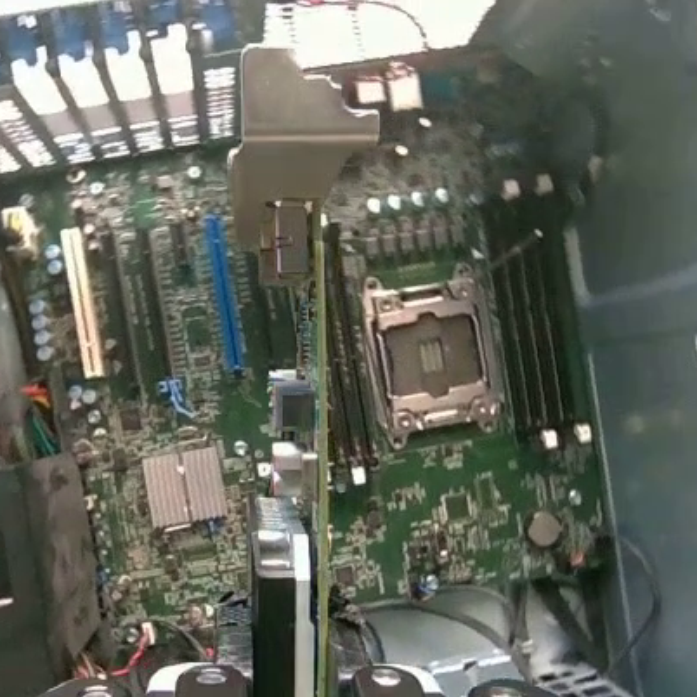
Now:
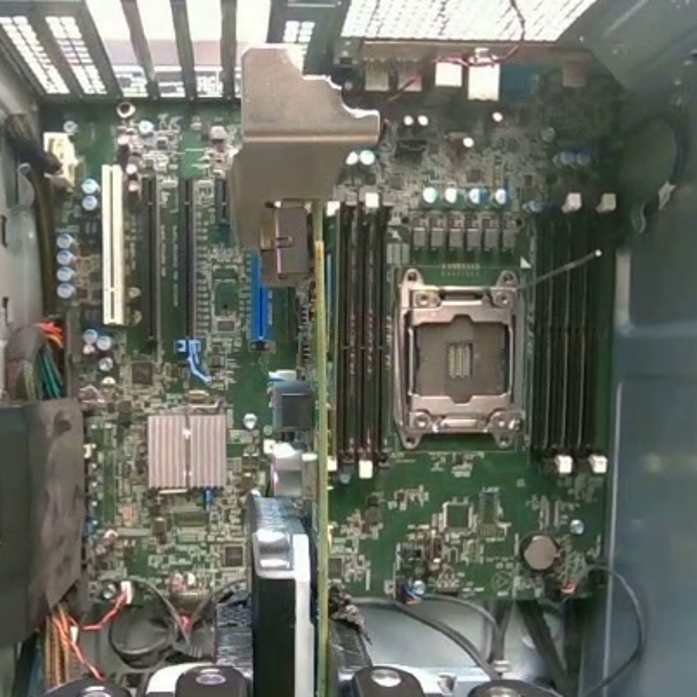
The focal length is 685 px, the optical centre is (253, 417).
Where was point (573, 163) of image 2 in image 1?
[504, 153]
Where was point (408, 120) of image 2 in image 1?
hidden
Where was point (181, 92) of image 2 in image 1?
[124, 150]
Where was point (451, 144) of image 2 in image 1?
[387, 155]
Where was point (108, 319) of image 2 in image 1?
[89, 373]
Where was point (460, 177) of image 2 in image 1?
[401, 184]
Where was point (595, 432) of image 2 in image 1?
[574, 403]
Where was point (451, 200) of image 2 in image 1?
[396, 206]
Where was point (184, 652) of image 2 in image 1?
hidden
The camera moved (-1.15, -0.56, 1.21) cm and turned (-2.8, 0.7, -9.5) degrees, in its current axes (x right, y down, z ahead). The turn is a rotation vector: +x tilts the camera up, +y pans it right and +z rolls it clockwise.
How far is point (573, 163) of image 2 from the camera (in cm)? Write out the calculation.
Match in image 1: (504, 153)
Lens distortion: small
With the camera's turn undone = (504, 153) rotated by (2.8, -0.7, 9.5) degrees = (543, 161)
Disparity in x = 543 - 573 = -30 px
Pixels from centre = 543 - 253 = 290 px
Depth = (focal length * move right - pixels from centre * move ahead) / disparity = (685 * (-1.15) - 290 * 1.21) / (-30) = (-787.75 - 350.9) / (-30) = -1138.65 / (-30) = 38.0 cm
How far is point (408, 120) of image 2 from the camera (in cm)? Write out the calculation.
Match in image 1: hidden, so can't triangulate
Depth by eye: about 37.6 cm
